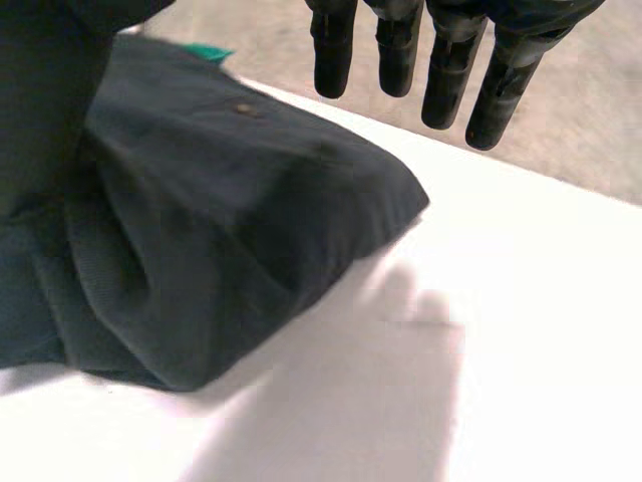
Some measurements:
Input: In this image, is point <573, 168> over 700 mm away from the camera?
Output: no
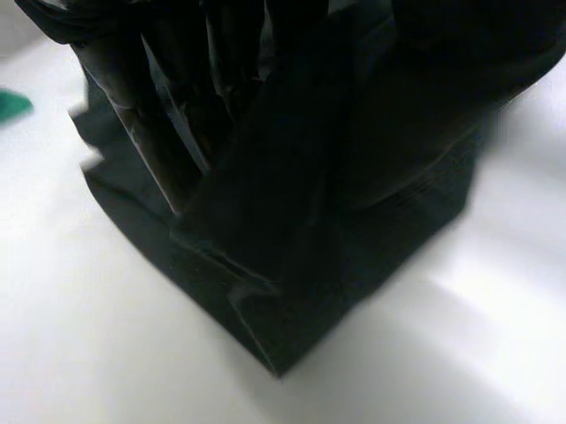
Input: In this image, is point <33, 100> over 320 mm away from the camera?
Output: yes
